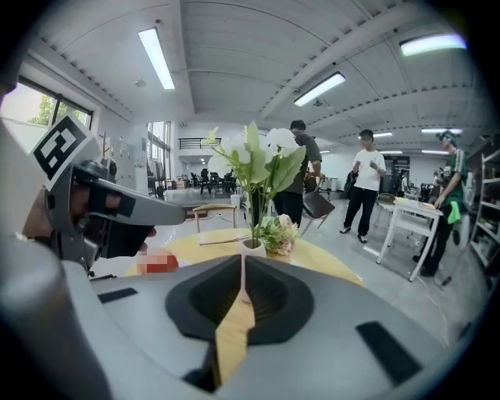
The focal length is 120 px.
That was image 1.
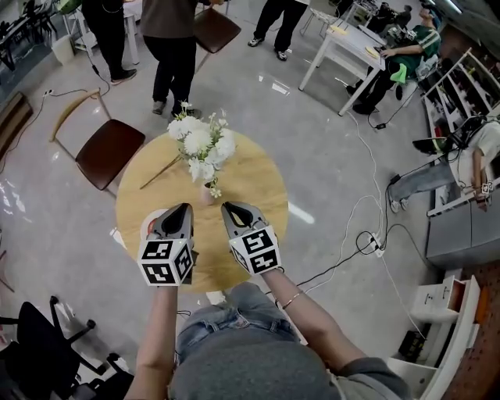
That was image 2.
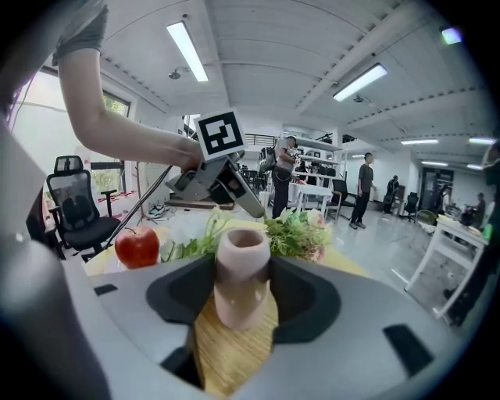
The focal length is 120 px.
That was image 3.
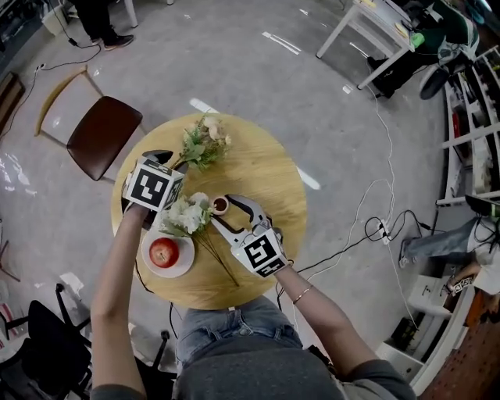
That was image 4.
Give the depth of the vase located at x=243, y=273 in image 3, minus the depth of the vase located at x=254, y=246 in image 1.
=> -10.3 centimeters
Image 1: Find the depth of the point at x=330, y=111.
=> roughly 237.9 centimeters
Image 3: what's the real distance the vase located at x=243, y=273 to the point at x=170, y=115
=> roughly 435.0 centimeters
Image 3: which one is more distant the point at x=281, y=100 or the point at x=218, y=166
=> the point at x=281, y=100
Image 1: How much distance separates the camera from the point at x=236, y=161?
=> roughly 13.5 centimeters
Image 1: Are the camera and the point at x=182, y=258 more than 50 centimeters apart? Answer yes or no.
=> no
